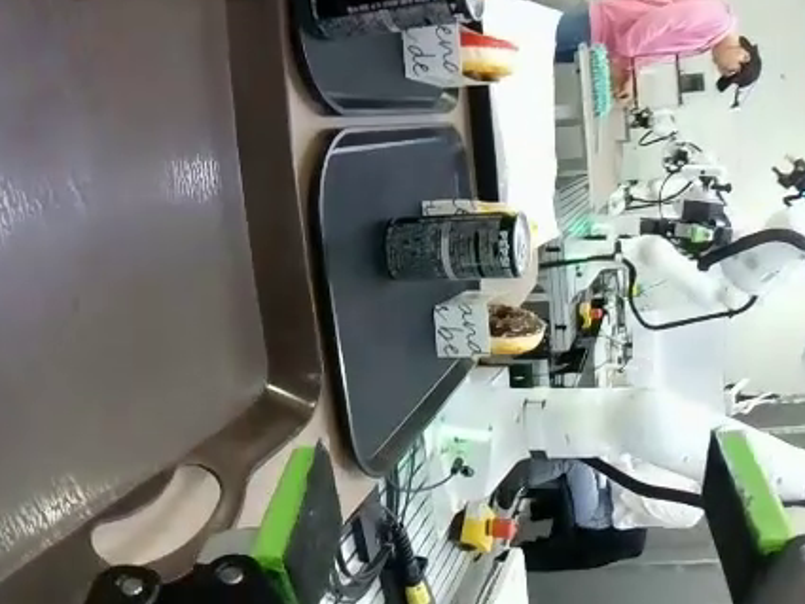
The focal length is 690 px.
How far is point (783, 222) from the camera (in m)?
1.04
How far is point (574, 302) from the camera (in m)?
2.73
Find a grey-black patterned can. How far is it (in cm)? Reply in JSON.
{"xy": [485, 245], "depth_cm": 54.1}
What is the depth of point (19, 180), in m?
0.22
